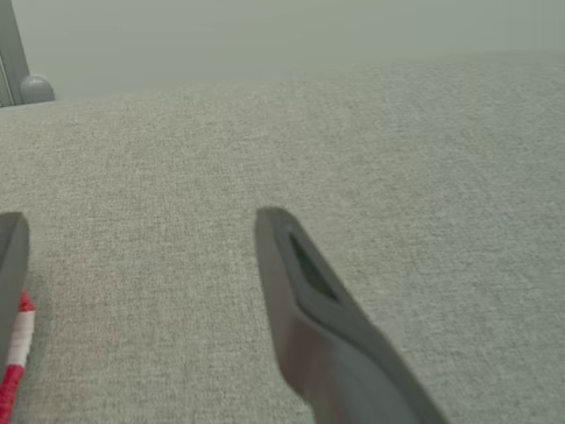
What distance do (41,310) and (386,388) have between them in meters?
0.16

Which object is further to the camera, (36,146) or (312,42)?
(312,42)

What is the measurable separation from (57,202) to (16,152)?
63 mm

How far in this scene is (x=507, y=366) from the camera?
0.20 m

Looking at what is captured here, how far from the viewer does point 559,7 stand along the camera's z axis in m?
0.72

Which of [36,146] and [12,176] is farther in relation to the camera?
[36,146]

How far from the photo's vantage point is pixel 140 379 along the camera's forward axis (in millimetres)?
187

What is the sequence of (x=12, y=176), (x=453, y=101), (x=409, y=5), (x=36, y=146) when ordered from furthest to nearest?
(x=409, y=5)
(x=453, y=101)
(x=36, y=146)
(x=12, y=176)

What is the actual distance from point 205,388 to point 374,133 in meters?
0.17

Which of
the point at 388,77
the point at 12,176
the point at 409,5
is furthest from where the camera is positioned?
the point at 409,5

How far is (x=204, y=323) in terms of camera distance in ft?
0.68

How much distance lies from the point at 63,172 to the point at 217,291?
4.48 inches

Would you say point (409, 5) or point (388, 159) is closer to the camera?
point (388, 159)

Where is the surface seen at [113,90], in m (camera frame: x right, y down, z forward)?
(-0.200, -0.148, 0.673)

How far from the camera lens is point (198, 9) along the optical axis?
0.64 meters

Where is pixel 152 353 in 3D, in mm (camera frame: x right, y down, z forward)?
(-43, 49, 195)

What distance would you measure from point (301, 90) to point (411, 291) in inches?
6.90

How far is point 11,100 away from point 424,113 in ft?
1.68

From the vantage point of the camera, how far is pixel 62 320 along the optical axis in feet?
0.66

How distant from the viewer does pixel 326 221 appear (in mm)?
254

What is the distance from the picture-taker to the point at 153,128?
0.32m

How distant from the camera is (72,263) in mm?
225

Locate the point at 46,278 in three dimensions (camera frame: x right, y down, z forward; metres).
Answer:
(-0.092, 0.028, 0.217)
